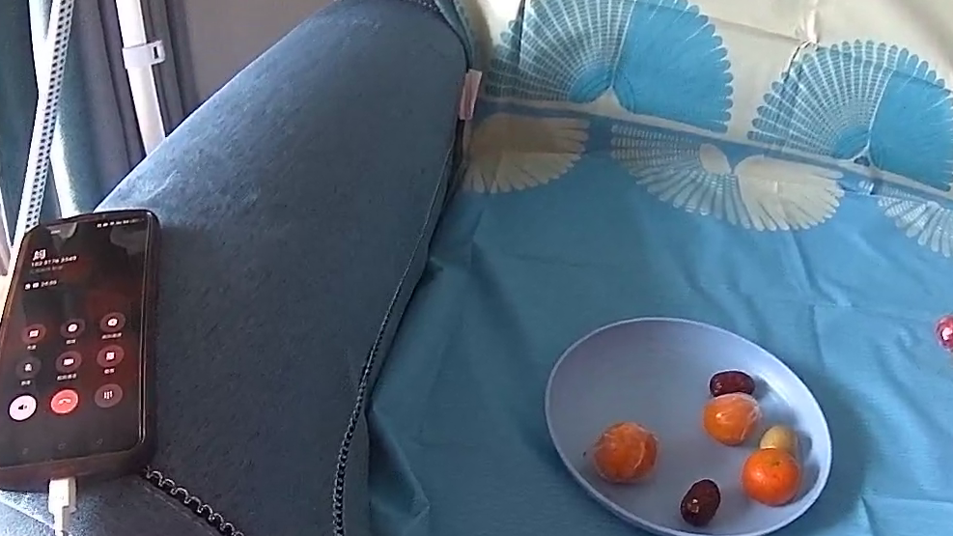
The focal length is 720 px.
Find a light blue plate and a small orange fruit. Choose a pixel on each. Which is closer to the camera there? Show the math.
Light blue plate: pixel (645, 372), depth ≈ 52.8 cm
Small orange fruit: pixel (768, 477), depth ≈ 44.4 cm
Comparison: 44.4 < 52.8
Closer: small orange fruit
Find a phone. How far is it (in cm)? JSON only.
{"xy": [70, 380], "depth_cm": 24.9}
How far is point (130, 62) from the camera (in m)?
0.690
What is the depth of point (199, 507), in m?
0.261
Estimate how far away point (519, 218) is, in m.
0.680
